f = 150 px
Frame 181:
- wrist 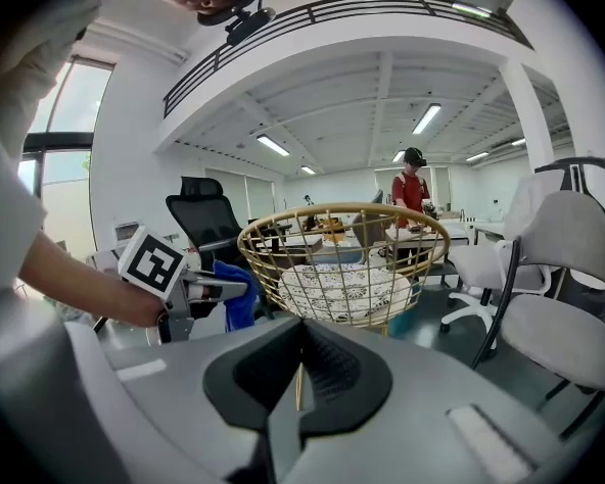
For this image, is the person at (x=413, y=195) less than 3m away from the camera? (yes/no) yes
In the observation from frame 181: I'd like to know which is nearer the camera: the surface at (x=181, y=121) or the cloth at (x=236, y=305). the cloth at (x=236, y=305)
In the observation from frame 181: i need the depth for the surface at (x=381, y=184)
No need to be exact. 4.8m
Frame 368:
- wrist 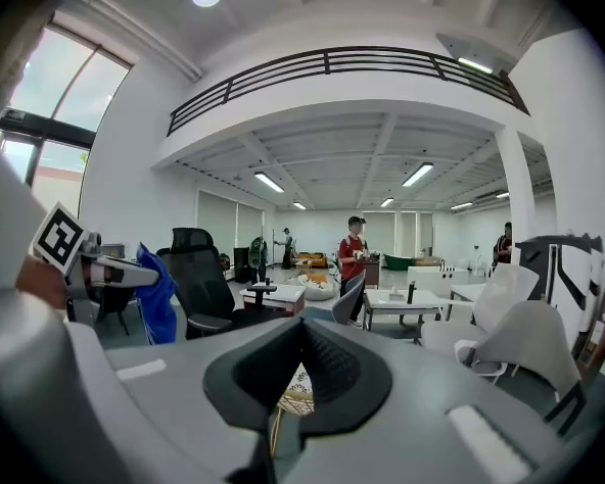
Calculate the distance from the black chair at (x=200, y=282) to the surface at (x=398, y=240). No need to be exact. 5.7m
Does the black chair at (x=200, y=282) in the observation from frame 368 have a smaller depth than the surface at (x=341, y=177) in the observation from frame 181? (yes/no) yes
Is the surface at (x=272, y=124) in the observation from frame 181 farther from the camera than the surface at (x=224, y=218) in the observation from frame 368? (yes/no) no
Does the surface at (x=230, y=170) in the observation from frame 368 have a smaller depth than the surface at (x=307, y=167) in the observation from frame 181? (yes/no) yes
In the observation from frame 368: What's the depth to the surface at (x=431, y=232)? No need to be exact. 4.5m
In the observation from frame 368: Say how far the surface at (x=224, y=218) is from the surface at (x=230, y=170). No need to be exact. 1.6m
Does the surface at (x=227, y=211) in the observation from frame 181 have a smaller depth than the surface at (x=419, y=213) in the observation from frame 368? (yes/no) yes
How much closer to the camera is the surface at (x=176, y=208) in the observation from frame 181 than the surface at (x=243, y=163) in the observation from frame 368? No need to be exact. 2.2m
